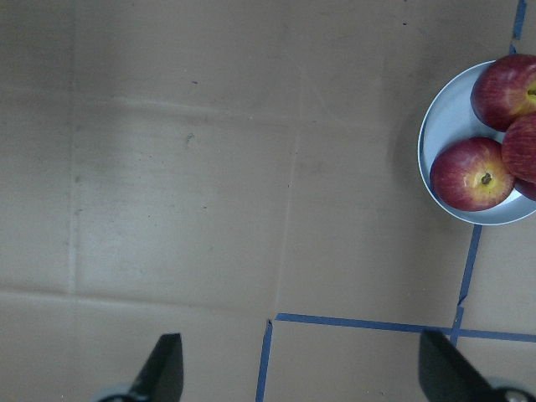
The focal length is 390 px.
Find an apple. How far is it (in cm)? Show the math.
Position in the image: (503, 95)
Endpoints: (503, 57), (503, 131)
Size in the image = 131 - 57 = 74 px
Physical size ≈ 7.4 cm
Distance from the camera = focal length × physical size / size in the image = 390 × 7.4 / 74 = 39.0 cm
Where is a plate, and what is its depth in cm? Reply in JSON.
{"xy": [449, 121], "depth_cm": 44.4}
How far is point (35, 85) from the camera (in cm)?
42.6
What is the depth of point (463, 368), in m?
0.116
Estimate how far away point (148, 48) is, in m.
0.423
